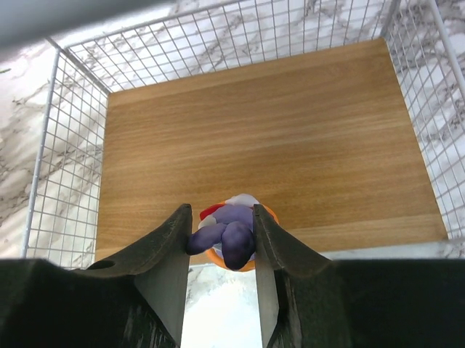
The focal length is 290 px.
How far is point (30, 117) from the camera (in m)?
0.349
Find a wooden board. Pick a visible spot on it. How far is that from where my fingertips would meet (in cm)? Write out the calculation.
Where the fingertips would meet: at (222, 213), depth ≈ 14.9 cm
Wooden board: at (307, 133), depth ≈ 25.3 cm
Ahead = object depth − fingertip depth = 25.3 − 14.9 = 10.4 cm
Right of the fingertips ≈ 7.1 cm
Down from the fingertips ≈ -5.7 cm
Total distance = √(ahead² + right² + down²) = √(10.4² + 7.1² + (-5.7)²) = 13.8 cm
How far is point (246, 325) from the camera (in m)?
0.228
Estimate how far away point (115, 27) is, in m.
0.367
